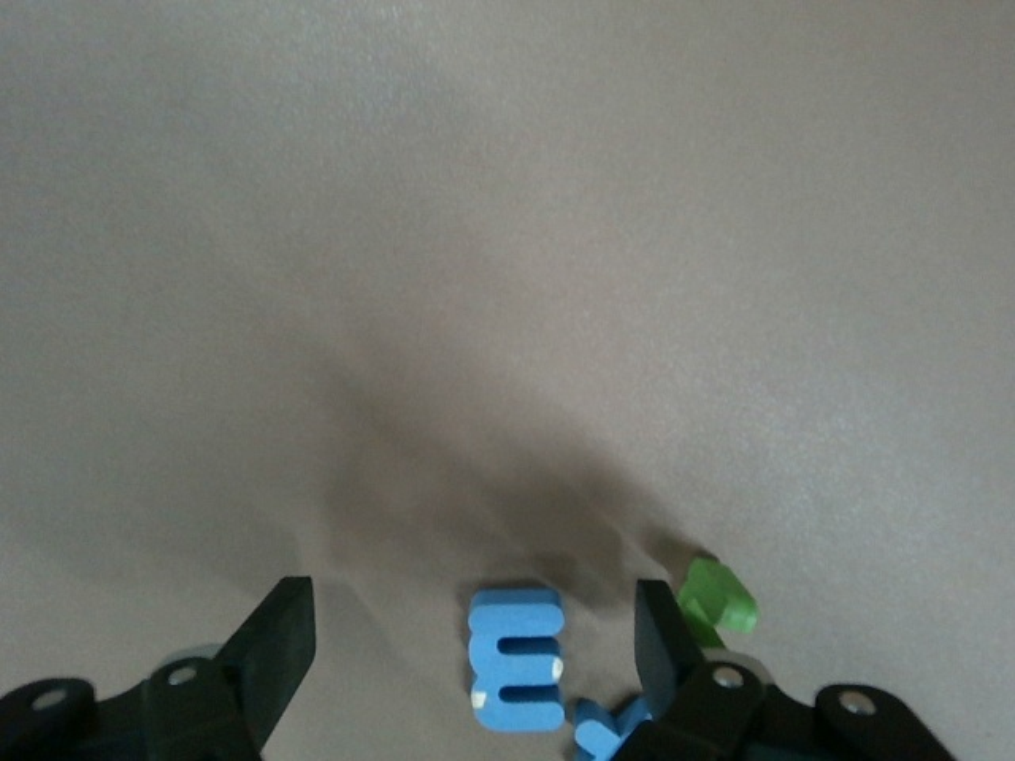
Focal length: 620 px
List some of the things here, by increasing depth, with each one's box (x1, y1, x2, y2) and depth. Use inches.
- green foam piece: [677, 558, 758, 647]; 5.6 in
- blue foam letter: [469, 588, 565, 732]; 6.0 in
- blue foam letter: [574, 698, 652, 761]; 6.2 in

